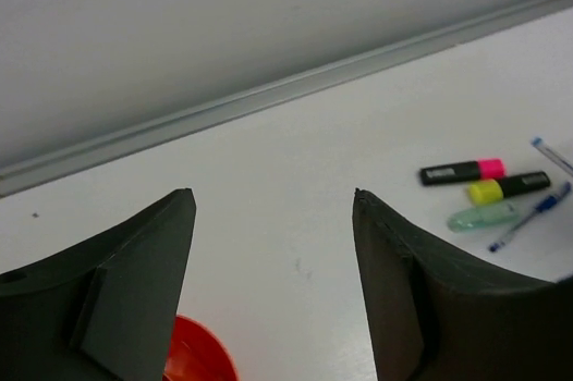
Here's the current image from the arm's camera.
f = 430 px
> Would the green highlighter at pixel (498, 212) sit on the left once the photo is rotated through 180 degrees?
Yes.
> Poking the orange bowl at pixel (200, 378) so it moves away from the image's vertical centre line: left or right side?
Right.
